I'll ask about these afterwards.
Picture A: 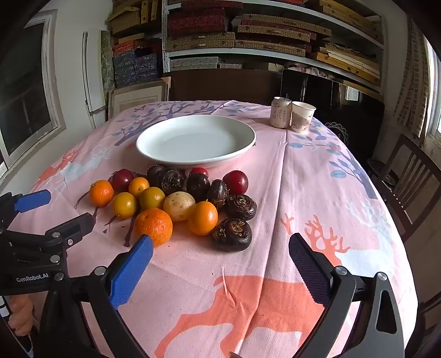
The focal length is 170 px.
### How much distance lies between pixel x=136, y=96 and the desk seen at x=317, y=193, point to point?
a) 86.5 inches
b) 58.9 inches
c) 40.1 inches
b)

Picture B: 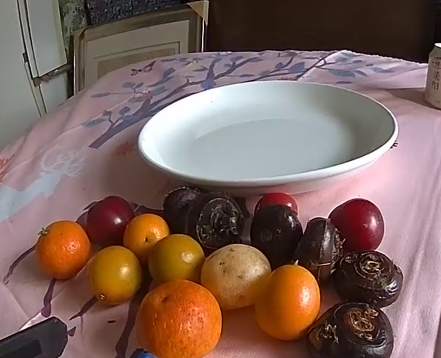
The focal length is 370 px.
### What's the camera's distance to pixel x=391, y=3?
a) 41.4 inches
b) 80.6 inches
a)

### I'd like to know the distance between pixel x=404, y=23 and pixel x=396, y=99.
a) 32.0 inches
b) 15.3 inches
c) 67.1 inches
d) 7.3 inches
a)

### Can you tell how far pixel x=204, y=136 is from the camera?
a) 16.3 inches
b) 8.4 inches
a)

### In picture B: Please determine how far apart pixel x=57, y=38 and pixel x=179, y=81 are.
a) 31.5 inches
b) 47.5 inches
b)

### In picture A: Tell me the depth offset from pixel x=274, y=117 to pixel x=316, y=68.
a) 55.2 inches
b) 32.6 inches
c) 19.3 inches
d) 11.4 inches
c)

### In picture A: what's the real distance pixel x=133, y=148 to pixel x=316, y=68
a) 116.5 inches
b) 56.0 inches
b)

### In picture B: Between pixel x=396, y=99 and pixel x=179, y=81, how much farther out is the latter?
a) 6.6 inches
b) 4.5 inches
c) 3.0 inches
a)

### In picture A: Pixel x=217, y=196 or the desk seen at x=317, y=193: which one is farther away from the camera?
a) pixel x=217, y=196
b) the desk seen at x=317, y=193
b)

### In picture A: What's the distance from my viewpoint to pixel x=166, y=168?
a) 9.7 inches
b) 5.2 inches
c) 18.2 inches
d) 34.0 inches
a)

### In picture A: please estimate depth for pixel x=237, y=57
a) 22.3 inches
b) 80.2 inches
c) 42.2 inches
c)

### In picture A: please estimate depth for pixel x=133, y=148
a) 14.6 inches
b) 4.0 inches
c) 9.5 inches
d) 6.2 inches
a)

